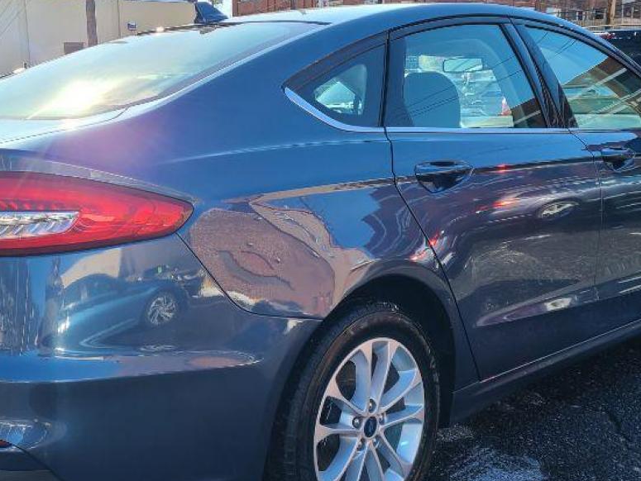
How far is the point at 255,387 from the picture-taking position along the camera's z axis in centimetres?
218

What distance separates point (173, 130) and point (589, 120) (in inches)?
84.6

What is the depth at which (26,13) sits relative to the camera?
115ft

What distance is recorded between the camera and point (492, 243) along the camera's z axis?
2.94m

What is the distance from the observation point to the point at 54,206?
190 cm

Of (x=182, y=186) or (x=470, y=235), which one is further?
(x=470, y=235)

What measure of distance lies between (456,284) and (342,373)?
0.53m

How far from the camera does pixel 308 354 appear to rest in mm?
2344

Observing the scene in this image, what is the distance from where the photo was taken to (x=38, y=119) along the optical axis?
2323 millimetres

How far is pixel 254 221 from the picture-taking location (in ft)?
7.15

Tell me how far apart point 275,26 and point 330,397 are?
50.3 inches

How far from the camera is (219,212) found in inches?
82.9

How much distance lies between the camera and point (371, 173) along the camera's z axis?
2.53 metres

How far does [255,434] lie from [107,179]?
30.7 inches

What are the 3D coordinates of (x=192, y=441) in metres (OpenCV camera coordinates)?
(-0.32, 0.51, 2.11)

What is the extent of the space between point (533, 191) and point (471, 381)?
2.39 ft

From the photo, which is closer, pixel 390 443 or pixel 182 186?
pixel 182 186

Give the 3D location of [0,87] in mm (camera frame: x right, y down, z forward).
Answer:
(-1174, -563, 3062)

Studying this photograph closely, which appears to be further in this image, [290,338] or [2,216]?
[290,338]

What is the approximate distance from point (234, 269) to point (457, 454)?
5.33 feet

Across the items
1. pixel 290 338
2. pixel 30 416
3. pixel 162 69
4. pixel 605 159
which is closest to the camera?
pixel 30 416

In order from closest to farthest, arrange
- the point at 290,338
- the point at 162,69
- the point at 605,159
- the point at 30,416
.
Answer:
1. the point at 30,416
2. the point at 290,338
3. the point at 162,69
4. the point at 605,159

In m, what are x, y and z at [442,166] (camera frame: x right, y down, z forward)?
(0.39, -0.24, 2.76)
